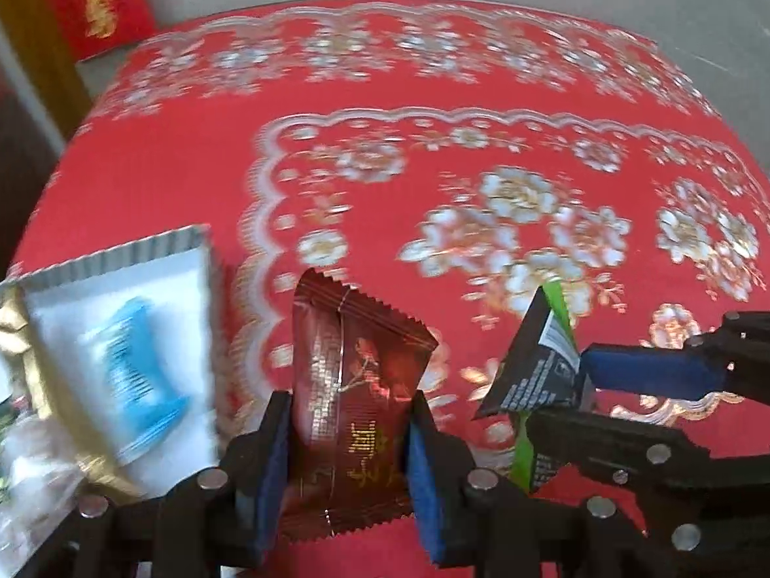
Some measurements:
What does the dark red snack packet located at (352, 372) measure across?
3.1 cm.
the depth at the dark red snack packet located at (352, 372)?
10.2 cm.
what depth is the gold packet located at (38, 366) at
16.7 cm.
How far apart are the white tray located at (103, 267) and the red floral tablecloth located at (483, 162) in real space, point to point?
26.7 cm.
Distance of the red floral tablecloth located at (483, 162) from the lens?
27.2 cm.
